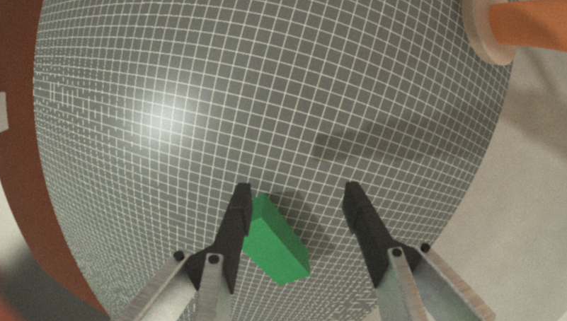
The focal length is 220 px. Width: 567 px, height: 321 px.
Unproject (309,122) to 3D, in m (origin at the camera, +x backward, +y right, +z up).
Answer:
(-0.180, 0.022, 0.031)

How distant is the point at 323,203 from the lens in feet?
0.69

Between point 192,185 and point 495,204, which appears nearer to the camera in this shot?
point 192,185

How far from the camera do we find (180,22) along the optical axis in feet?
0.47

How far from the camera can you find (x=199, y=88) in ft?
0.55

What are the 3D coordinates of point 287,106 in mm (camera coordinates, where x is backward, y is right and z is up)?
(-174, 4, 44)

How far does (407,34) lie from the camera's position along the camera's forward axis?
0.15m

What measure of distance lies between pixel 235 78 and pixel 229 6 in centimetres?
6.1

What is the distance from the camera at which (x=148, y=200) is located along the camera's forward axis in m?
0.21

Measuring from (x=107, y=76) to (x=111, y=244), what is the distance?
0.25 meters

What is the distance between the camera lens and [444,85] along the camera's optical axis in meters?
0.16

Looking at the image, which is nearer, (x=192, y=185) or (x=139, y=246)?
(x=192, y=185)

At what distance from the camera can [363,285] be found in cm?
27.1

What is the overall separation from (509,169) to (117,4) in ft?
2.39

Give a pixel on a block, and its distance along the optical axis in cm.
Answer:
(275, 244), 18.4 cm

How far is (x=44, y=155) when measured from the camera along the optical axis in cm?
19.2

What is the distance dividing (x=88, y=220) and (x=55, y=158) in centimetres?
10.8

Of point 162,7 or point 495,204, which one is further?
point 495,204
